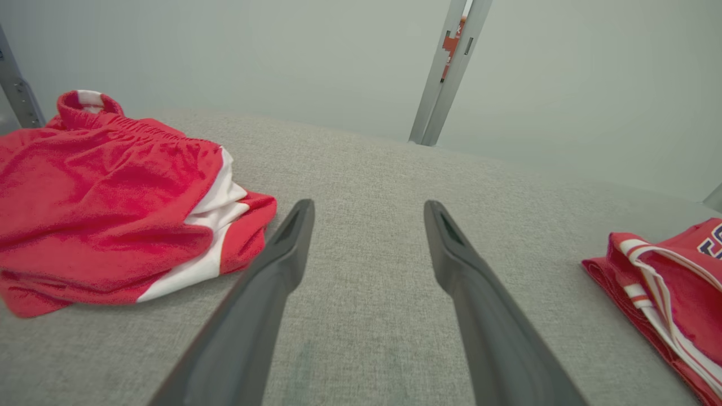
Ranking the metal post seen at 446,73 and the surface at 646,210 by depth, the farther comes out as the metal post seen at 446,73.
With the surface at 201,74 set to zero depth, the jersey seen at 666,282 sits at -44.4 cm.
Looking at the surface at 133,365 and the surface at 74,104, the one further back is the surface at 74,104.
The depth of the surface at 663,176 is 78.1 cm.
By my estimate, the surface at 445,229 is 8.9 cm from the camera.
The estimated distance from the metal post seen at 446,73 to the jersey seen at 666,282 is 56.4 cm.
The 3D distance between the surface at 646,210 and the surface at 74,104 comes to 68.8 cm.
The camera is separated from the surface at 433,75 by 62.9 cm.
